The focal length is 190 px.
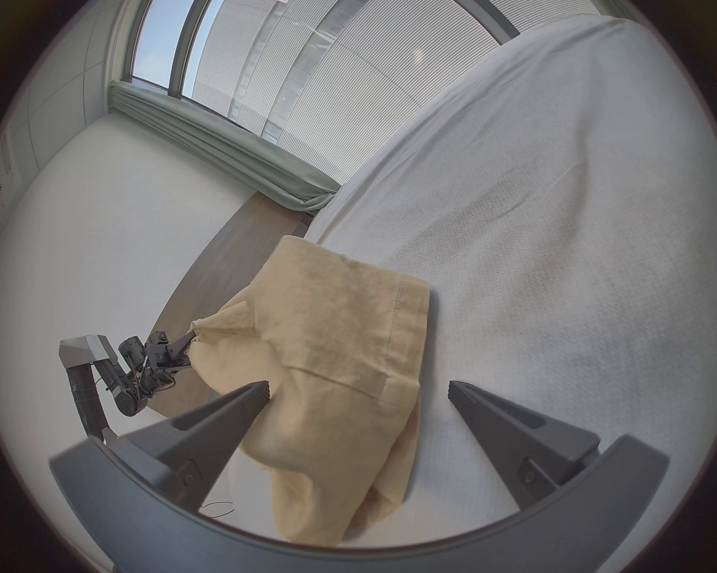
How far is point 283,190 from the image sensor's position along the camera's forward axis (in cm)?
115.9

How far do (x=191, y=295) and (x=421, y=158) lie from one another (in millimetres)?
1108

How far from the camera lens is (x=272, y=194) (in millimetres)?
1169

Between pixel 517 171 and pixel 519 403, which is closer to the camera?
pixel 519 403

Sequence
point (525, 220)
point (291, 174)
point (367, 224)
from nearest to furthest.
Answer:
point (525, 220) < point (367, 224) < point (291, 174)

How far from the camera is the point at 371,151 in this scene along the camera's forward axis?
3.405 feet

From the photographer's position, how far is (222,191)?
109.2cm

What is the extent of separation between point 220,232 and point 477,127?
125.7cm

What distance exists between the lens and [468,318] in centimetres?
10.0

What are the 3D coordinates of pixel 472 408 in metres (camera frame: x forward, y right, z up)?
(0.061, 0.046, -0.048)

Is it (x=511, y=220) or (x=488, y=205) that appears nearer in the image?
(x=511, y=220)

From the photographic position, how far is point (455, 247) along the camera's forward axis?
133mm

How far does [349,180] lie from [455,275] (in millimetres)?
1110

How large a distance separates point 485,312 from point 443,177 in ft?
0.581

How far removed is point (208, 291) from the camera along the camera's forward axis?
848 mm

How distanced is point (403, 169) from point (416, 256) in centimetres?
25.2

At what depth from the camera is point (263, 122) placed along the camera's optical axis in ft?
3.165

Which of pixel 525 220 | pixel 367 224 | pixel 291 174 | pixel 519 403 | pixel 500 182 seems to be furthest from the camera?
pixel 291 174

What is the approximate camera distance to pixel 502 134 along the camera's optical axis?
0.136 m

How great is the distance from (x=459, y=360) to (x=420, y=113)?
898 mm

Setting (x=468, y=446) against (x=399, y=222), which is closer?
(x=468, y=446)

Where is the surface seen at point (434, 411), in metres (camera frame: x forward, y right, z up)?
(0.087, 0.041, -0.066)

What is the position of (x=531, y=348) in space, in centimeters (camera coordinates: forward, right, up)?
(6.4, 7.6, -2.7)
